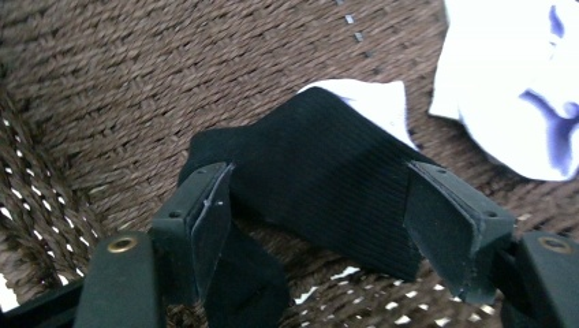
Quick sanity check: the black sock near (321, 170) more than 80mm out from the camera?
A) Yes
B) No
A
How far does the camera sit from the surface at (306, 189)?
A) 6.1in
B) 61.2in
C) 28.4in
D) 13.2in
A
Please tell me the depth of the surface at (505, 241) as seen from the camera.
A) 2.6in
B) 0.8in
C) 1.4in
A
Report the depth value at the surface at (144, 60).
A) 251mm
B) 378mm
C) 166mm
C
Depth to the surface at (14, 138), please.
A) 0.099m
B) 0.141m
B
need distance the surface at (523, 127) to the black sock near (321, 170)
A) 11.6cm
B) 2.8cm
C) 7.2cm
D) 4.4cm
A
